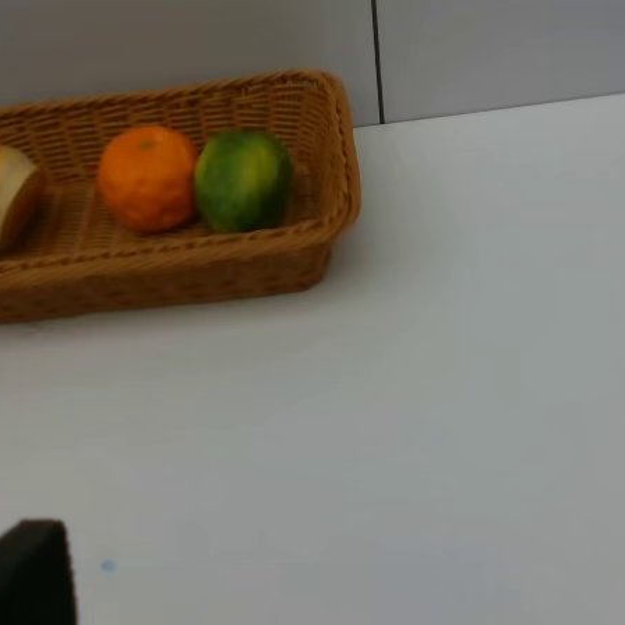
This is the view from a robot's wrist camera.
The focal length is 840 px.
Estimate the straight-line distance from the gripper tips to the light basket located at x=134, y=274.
Around 42.4 cm.

